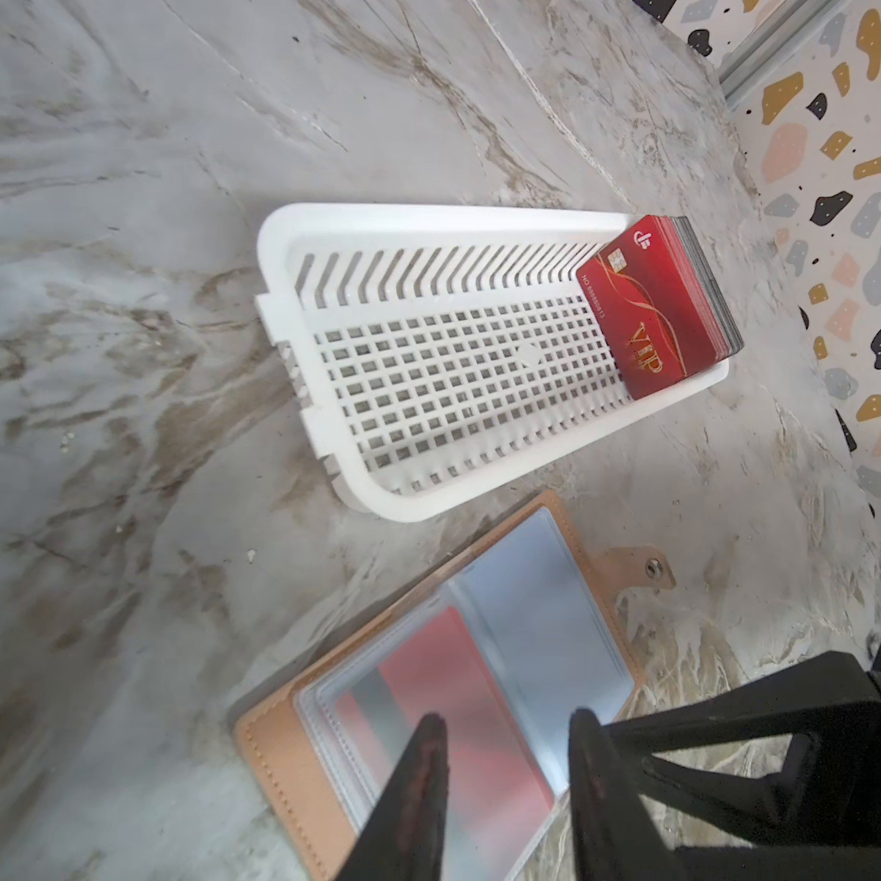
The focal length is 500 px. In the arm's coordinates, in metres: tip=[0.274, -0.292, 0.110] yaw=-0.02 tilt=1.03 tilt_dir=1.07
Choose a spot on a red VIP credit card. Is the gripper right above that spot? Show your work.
Red VIP credit card: pixel (646, 280)
Spot straight below the gripper: (337, 714)
Error right in the picture ≈ 0.137 m
Error up in the picture ≈ 0.210 m
Picture right, in the arm's axes = (cos(yaw), sin(yaw)) = (cos(-0.02), sin(-0.02)) = (1.000, -0.020)
Picture up, in the arm's axes = (-sin(yaw), cos(yaw)) = (0.020, 1.000)
Move = error right × picture right + error up × picture up = 0.137 × (1.000, -0.020) + 0.210 × (0.020, 1.000) = (0.141, 0.207) m
New position = tip + move = (0.274, -0.292) + (0.141, 0.207) = (0.415, -0.085) m
Length of the move = √(0.141² + 0.207²) = 0.250 m
Lined up (within 0.02 m)? 0.250 ≥ 0.02, so no
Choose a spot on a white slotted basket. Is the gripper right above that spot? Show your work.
White slotted basket: pixel (431, 325)
Spot straight below the gripper: (337, 714)
Error right in the picture ≈ 0.021 m
Error up in the picture ≈ 0.151 m
Picture right, in the arm's axes = (cos(yaw), sin(yaw)) = (cos(-0.02), sin(-0.02)) = (1.000, -0.020)
Picture up, in the arm's axes = (-sin(yaw), cos(yaw)) = (0.020, 1.000)
Move = error right × picture right + error up × picture up = 0.021 × (1.000, -0.020) + 0.151 × (0.020, 1.000) = (0.024, 0.151) m
New position = tip + move = (0.274, -0.292) + (0.024, 0.151) = (0.298, -0.141) m
Length of the move = √(0.024² + 0.151²) = 0.153 m
Lined up (within 0.02 m)? 0.153 ≥ 0.02, so no
